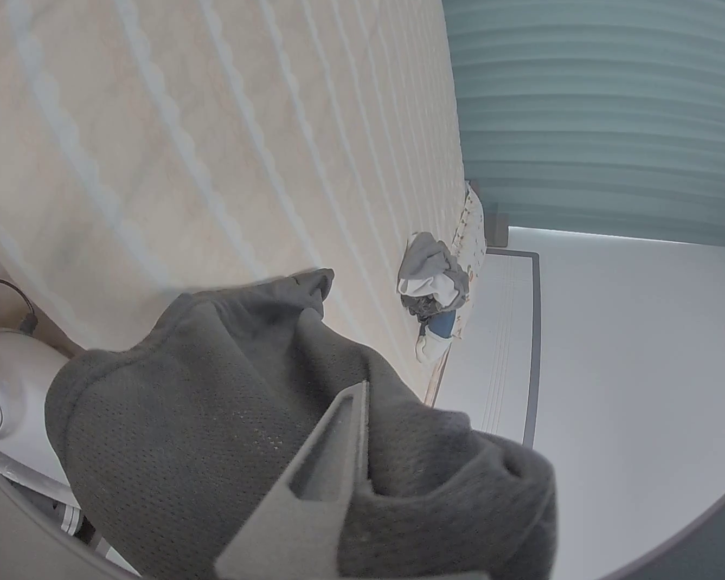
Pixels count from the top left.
Could you estimate how far the point at <204, 218> is from the camera? Measure in centimetres. A rough figure will do. Reply in plain English.
Answer: About 21 cm from the camera.
Which has the larger depth value, the point at <267, 172> or the point at <380, 263>? Reply in plain English.
Answer: The point at <380, 263>.
Which is more close to camera, the point at <341, 307> or the point at <181, 176>? Reply in plain English.
Answer: Going with the point at <181, 176>.
Depth reading at the point at <499, 310>? Measure in centimetres. A rough figure will do. Reply in plain English.
Answer: Close to 138 cm.
From where this photo was taken, how far away is the point at <544, 203>? Measure in centimetres. A rough figure will do. Reply in plain English.
Answer: Somewhere near 160 cm.
Based on this photo, what's the distance between the point at <341, 307> and the point at <380, 263>? Measure in centimetres. A rough figure will do. Reply in plain English.
Answer: They're about 15 cm apart.
